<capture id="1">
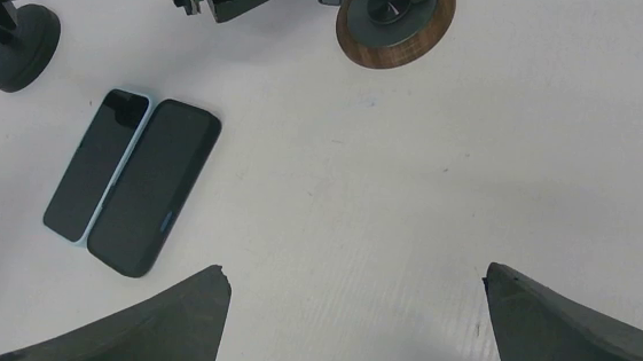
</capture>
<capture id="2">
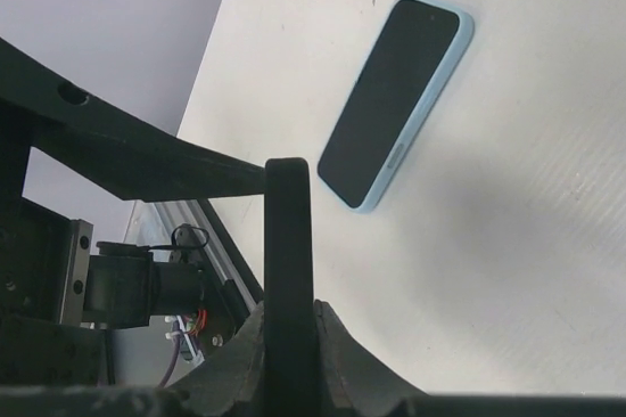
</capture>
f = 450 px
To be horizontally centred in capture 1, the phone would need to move right.
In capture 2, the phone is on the right.
